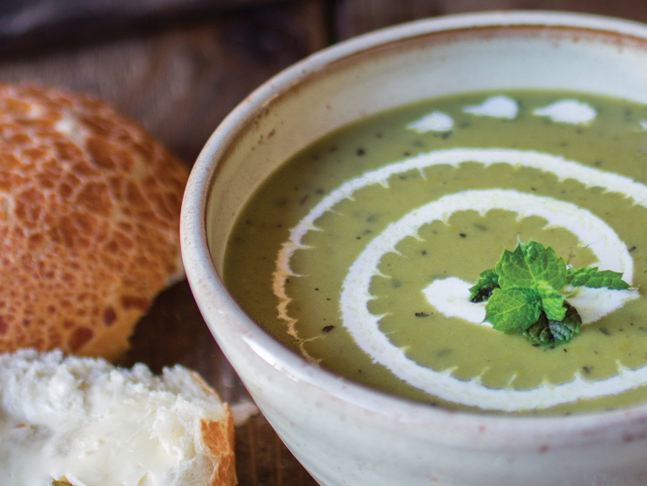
Work out how far the green herb sprig is from the camera's viewpoint.
a) 118 millimeters
b) 177 millimeters
c) 266 millimeters
c
Work out how far pixel <321, 94> is from the camera's viewpoint.
a) 194 millimeters
b) 938 millimeters
c) 555 millimeters
d) 328 millimeters
d
Work out how far pixel <273, 478> is from the camera's viewpoint.
a) 724 millimeters
b) 305 millimeters
c) 470 millimeters
d) 1116 millimeters
b
Work out how far pixel <439, 241> is from the camera's viewpoint.
a) 294 millimeters
b) 1419 millimeters
c) 646 millimeters
d) 134 millimeters
a
Work out how far pixel <501, 211> is from the camera's viewpoint.
a) 304 millimeters
b) 646 millimeters
a
If I drew a straight line from pixel <439, 241> to the green herb sprig at <537, 293>, how long would it be?
a) 37 millimeters
b) 79 millimeters
a
What's the as-the-crow-flies distance from pixel <273, 478> to pixel <321, 94>?
a) 224 millimeters
b) 102 millimeters
b
